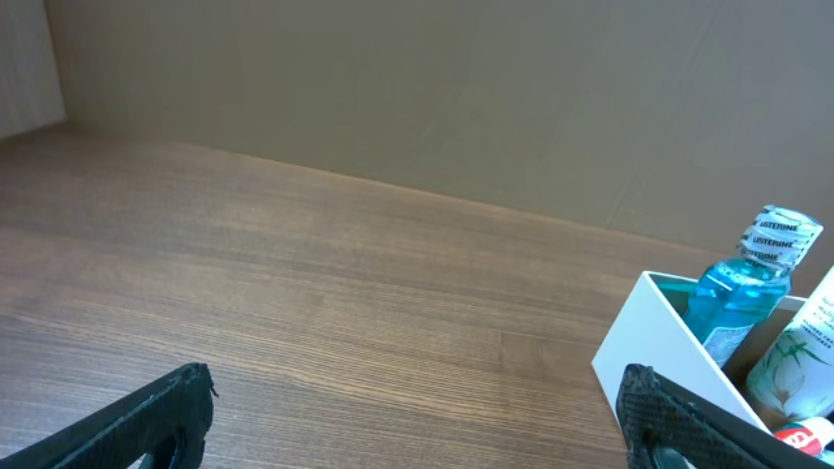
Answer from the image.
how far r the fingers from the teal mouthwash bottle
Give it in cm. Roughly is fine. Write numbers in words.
twenty-seven centimetres
